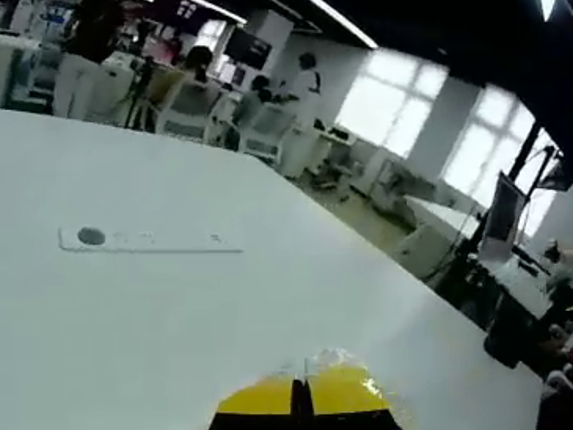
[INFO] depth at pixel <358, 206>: 477.8 cm.
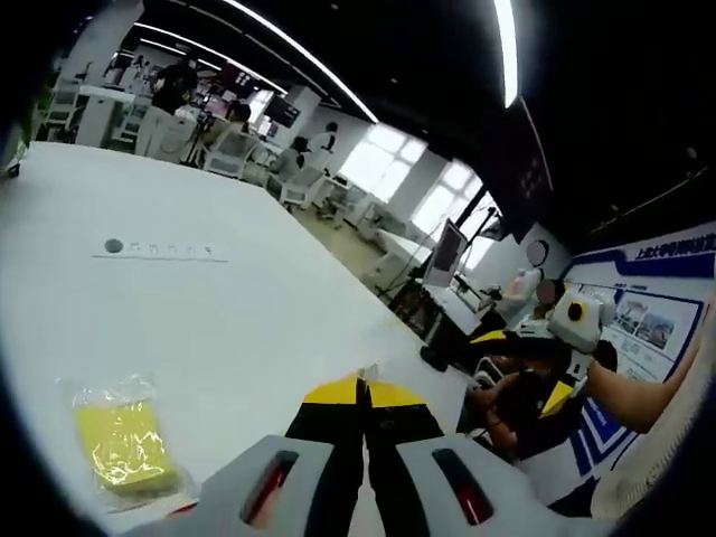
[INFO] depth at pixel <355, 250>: 411.4 cm.
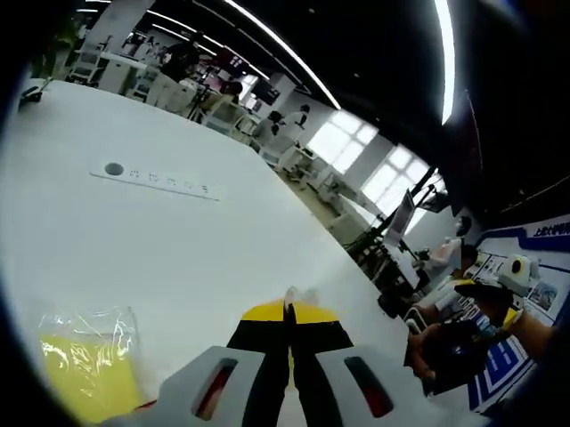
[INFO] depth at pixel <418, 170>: 386.9 cm.
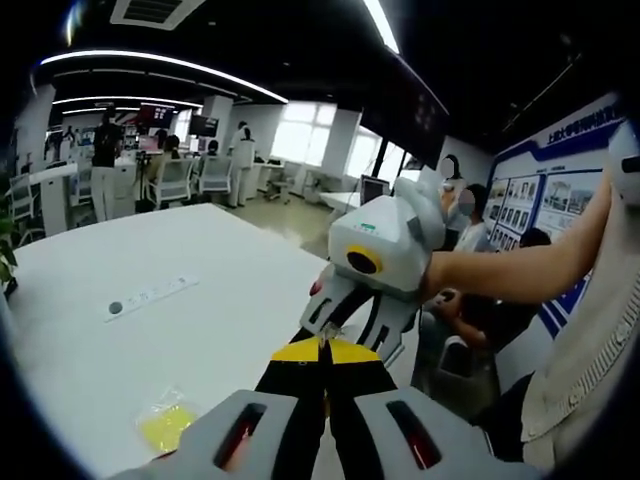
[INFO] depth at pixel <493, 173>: 310.6 cm.
